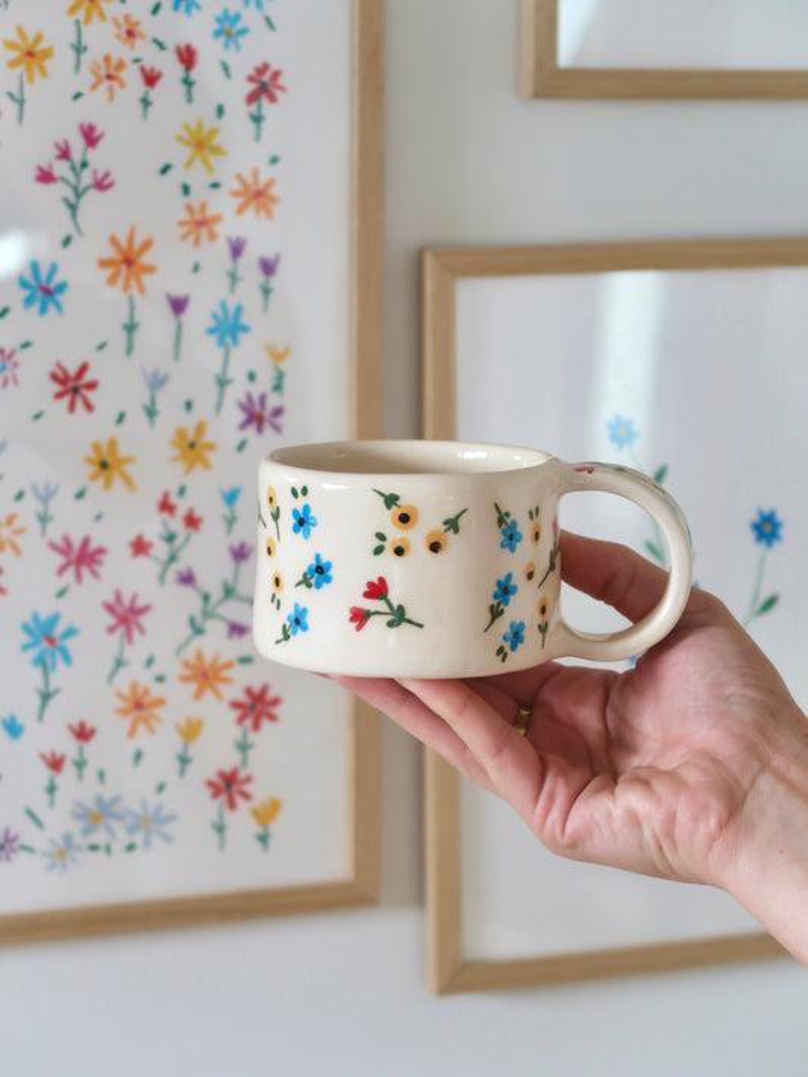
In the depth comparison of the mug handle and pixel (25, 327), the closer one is the mug handle.
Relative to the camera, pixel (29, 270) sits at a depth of 73.1cm.
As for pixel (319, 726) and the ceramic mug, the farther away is pixel (319, 726).
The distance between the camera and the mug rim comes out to 65.5cm.
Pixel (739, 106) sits 79.4cm from the camera.
